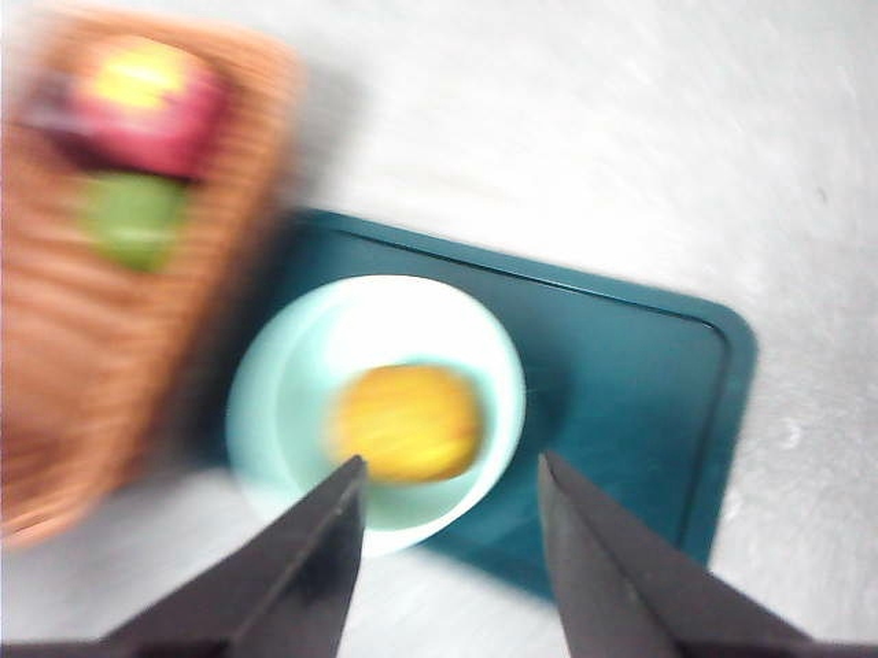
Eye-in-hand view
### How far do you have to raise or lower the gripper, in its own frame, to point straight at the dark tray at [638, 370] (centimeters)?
down 5.7 centimeters

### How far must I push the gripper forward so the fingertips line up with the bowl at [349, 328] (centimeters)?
17.8 centimeters

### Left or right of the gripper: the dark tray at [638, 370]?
right

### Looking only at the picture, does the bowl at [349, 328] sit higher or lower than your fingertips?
higher

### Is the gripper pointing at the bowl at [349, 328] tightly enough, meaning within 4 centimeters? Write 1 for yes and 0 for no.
0

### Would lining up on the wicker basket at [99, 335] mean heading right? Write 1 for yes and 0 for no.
0

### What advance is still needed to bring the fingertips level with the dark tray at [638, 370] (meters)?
0.169 meters

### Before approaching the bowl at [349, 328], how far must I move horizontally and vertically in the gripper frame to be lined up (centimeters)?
left 5.0 centimeters, then down 3.8 centimeters

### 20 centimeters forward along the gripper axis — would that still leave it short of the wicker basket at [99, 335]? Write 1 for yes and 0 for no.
1

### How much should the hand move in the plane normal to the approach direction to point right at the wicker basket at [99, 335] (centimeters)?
left 20.9 centimeters, then down 6.6 centimeters

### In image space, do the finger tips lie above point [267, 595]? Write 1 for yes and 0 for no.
1

